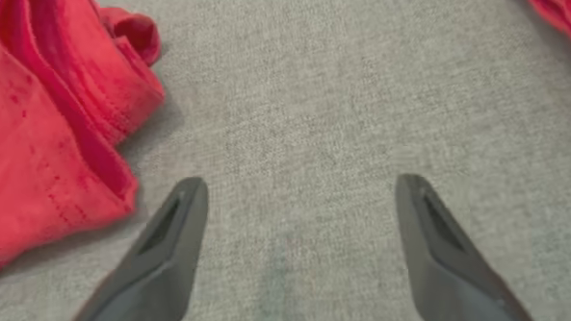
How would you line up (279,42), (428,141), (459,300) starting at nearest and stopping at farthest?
(459,300) < (428,141) < (279,42)

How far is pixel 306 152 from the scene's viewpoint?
14.6 cm

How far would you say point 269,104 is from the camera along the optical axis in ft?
0.530

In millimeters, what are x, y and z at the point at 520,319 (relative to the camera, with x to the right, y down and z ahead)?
(35, 24, 71)

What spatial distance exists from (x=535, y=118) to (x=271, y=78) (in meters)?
0.085

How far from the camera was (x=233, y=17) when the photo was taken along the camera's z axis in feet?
0.637

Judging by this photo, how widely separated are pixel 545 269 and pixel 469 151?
0.117 feet

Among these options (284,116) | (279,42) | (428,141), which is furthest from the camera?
(279,42)

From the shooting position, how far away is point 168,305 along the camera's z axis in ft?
0.268

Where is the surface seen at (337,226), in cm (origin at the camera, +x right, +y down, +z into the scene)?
(1.4, 1.8, 13.0)

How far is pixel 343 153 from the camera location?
5.59 inches

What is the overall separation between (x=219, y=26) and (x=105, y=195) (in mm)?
87

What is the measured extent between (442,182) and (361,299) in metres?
0.038

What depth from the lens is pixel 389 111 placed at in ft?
0.475

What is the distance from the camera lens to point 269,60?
0.173 m

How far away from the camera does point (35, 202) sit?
0.147 m

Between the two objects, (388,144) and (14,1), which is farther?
(14,1)

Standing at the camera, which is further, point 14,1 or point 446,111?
point 14,1

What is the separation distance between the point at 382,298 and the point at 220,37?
12.1cm

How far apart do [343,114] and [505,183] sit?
0.051 m

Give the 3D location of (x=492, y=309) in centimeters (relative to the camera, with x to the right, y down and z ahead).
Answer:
(3.2, 2.3, 7.3)

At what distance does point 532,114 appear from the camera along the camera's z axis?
130 mm
